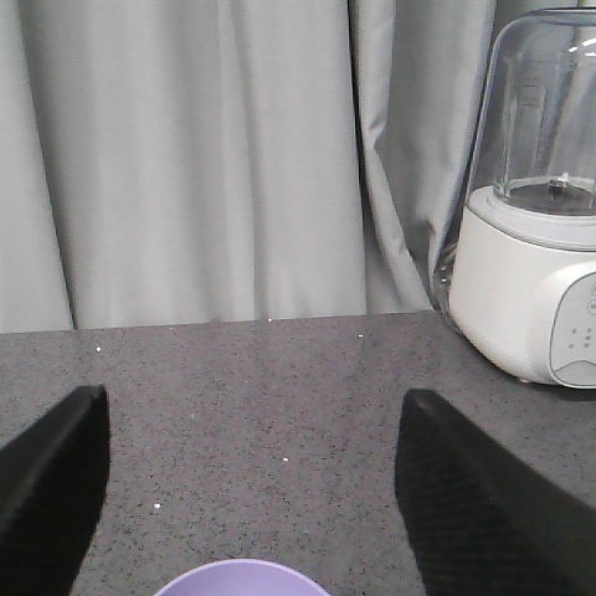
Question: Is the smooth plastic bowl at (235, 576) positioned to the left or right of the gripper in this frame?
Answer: Easy: left.

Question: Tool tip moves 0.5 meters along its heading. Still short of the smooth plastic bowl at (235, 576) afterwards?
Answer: no

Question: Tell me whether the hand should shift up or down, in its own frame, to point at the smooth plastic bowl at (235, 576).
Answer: Go down.

